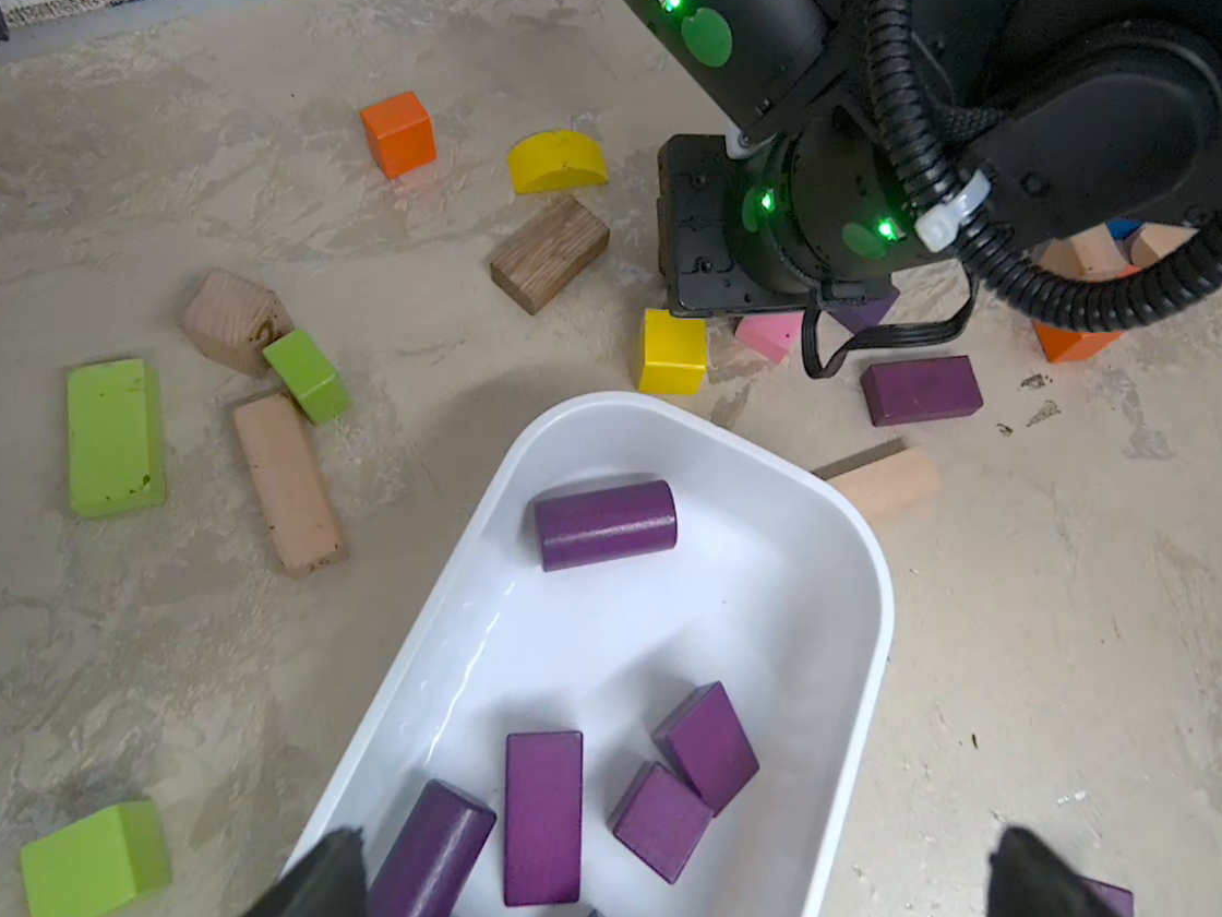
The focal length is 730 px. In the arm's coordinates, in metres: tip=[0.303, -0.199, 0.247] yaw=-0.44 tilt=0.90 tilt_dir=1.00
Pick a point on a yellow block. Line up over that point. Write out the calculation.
Yellow block: pixel (554, 161)
Spot straight below the gripper: (592, 812)
Offset right in the picture ≈ -0.035 m
Offset up in the picture ≈ 0.294 m
Picture right, in the arm's axes = (cos(yaw), sin(yaw)) = (cos(-0.44), sin(-0.44)) = (0.905, -0.426)
Picture up, in the arm's axes = (-sin(yaw), cos(yaw)) = (0.426, 0.905)
Move = offset right × picture right + offset up × picture up = -0.035 × (0.905, -0.426) + 0.294 × (0.426, 0.905) = (0.094, 0.281) m
Target = tip + move = (0.303, -0.199) + (0.094, 0.281) = (0.397, 0.082) m
Distance to move = √(0.094² + 0.281²) = 0.296 m
Lined up already (within 0.02 m)? 0.296 ≥ 0.02, so no
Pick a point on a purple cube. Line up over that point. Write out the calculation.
Purple cube: pixel (539, 752)
Spot straight below the gripper: (592, 812)
Offset right in the picture ≈ -0.023 m
Offset up in the picture ≈ 0.020 m
Picture right, in the arm's axes = (cos(yaw), sin(yaw)) = (cos(-0.44), sin(-0.44)) = (0.905, -0.426)
Picture up, in the arm's axes = (-sin(yaw), cos(yaw)) = (0.426, 0.905)
Move = offset right × picture right + offset up × picture up = -0.023 × (0.905, -0.426) + 0.020 × (0.426, 0.905) = (-0.012, 0.028) m
Target = tip + move = (0.303, -0.199) + (-0.012, 0.028) = (0.291, -0.171) m
Distance to move = √((-0.012)² + 0.028²) = 0.030 m
Lined up already (within 0.02 m)? 0.030 ≥ 0.02, so no
